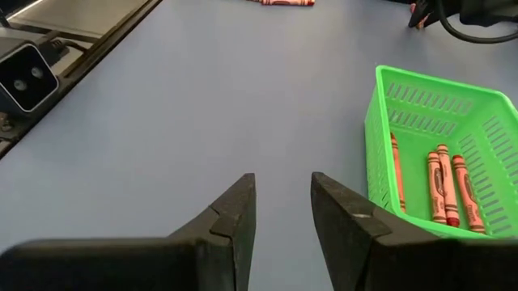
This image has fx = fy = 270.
Operator: Compared with the spot now at the image centre, does the green tray @ (435,110) slip out of the picture earlier or later when the camera turns right?
Robot: Later.
Operator: Do you disagree or agree: the gripper isn't to the left of the orange crayon @ (459,164) in the wrist camera image.
Robot: Disagree.
